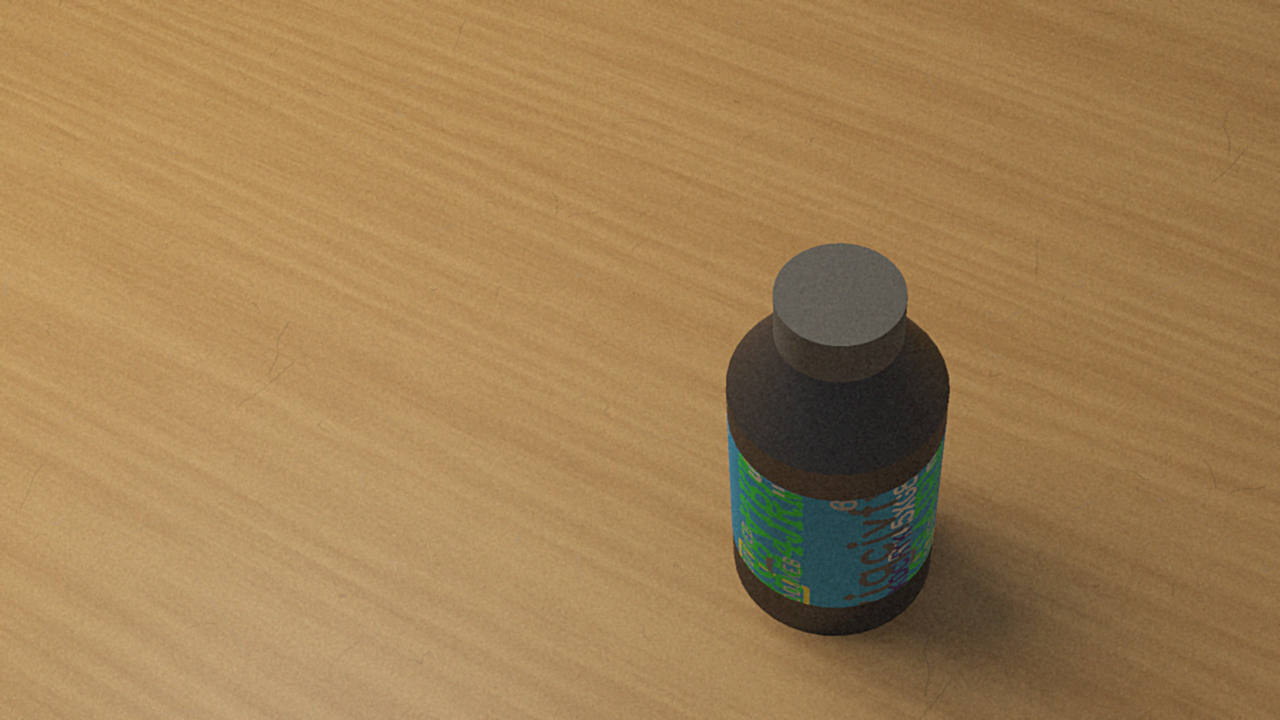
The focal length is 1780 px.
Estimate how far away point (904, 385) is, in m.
0.40
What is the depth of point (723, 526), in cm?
48.8
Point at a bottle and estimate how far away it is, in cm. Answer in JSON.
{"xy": [835, 445], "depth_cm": 40.4}
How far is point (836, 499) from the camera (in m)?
0.41
